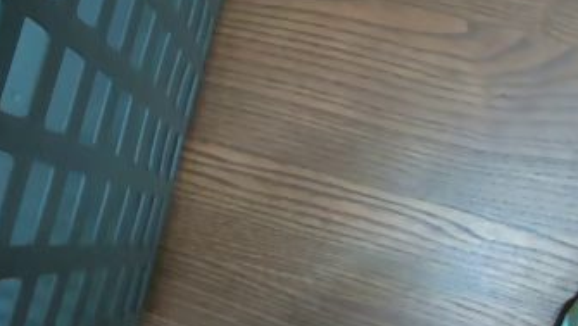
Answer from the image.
### Okay, point (47, 163) versus point (251, 269): which one's closer to the camera? Tell me briefly.
Between point (47, 163) and point (251, 269), the lens is nearest to point (47, 163).

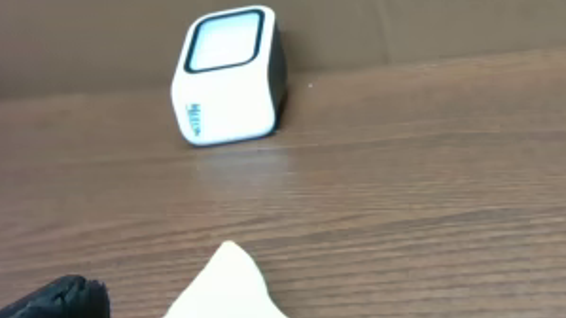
### Okay, point (25, 125) versus point (540, 190): which one's closer to the camera? Tell me briefly.
Between point (25, 125) and point (540, 190), the lens is nearest to point (540, 190).

